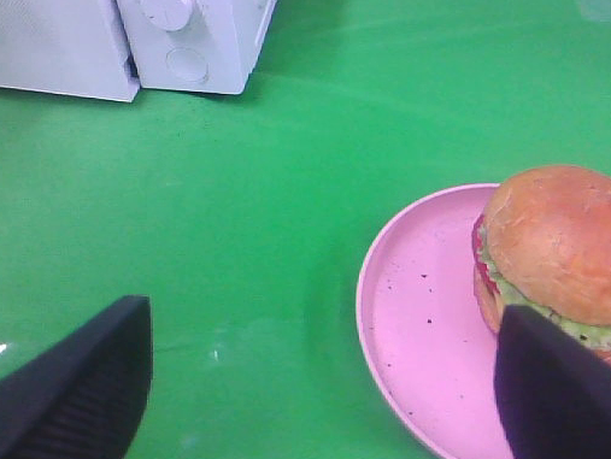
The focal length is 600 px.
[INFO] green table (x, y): column 428, row 75
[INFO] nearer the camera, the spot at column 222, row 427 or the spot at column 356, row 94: The spot at column 222, row 427.
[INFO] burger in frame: 1.
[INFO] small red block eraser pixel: Not in view.
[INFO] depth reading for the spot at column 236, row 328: 41.3cm.
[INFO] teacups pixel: No teacups visible.
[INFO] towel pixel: Not in frame.
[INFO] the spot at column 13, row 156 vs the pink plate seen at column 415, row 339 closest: The pink plate seen at column 415, row 339.
